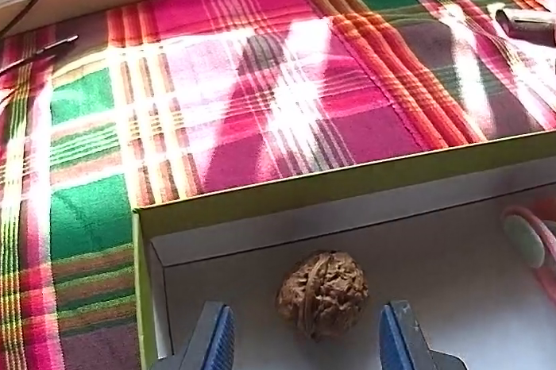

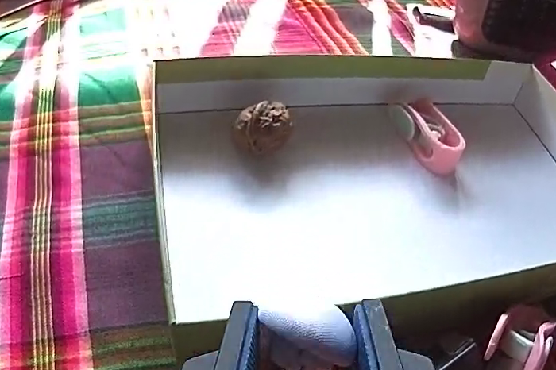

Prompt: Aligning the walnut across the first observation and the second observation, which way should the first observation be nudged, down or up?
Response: Up.

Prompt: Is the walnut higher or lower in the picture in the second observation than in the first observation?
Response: Higher.

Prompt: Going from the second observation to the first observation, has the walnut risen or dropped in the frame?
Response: Dropped.

